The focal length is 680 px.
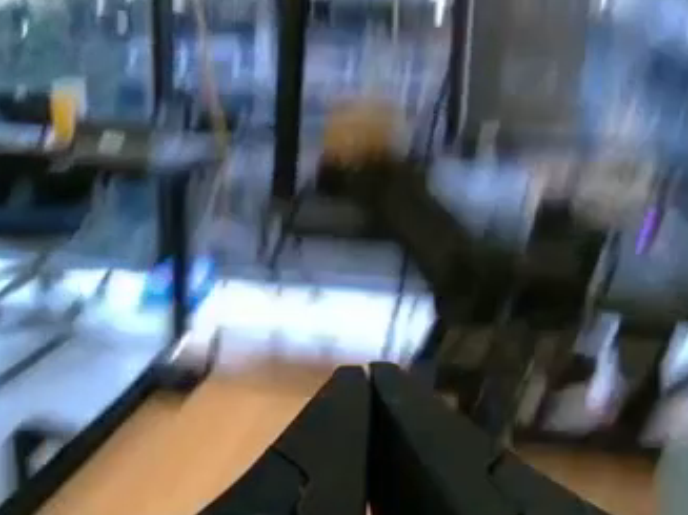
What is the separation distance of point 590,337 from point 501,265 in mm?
118

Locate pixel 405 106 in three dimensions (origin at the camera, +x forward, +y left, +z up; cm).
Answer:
(143.7, -12.4, 31.4)

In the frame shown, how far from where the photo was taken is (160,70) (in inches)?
136.31

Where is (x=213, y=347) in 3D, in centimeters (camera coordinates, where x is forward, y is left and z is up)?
(93.3, 18.2, -12.6)

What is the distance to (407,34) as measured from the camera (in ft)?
10.541

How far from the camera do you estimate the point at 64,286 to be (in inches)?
142.13

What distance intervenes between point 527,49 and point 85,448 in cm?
88.7

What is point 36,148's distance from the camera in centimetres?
205.2

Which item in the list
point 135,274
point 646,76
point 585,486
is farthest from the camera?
point 135,274

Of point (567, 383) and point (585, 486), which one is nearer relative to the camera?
point (567, 383)

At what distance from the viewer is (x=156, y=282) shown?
3733mm

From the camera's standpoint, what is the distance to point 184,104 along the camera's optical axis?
3.487 meters

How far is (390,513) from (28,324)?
3545 millimetres

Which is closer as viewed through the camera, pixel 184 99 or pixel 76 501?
pixel 76 501

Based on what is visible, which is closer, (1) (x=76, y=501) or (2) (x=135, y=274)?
(1) (x=76, y=501)

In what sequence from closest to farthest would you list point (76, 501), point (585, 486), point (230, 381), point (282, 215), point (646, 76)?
1. point (230, 381)
2. point (76, 501)
3. point (585, 486)
4. point (282, 215)
5. point (646, 76)

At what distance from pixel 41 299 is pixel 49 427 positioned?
10.388ft

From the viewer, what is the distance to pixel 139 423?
748mm

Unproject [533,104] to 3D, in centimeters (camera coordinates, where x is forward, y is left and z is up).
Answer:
(117.5, -31.7, 25.8)

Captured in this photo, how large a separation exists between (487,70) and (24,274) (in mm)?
3281

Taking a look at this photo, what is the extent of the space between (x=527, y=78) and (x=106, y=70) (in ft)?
9.556

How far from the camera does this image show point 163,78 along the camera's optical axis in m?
3.472

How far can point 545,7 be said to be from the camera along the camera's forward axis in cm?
116.4
